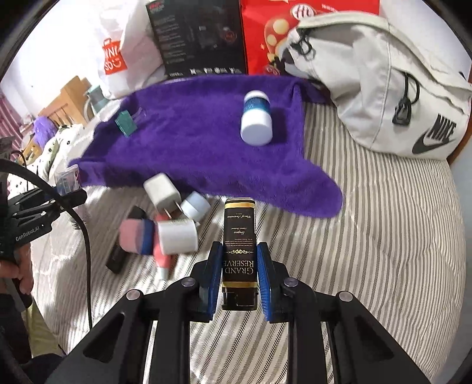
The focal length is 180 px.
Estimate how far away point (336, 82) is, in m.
0.162
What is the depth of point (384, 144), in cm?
17.0
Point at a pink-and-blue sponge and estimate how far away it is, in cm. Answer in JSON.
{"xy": [136, 236], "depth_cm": 15.1}
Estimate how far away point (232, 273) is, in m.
0.107
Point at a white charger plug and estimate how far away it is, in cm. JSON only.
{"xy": [162, 192], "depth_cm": 15.6}
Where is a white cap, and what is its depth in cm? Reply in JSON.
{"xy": [177, 236], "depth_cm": 14.2}
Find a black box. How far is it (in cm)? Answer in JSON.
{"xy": [238, 245], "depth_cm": 11.7}
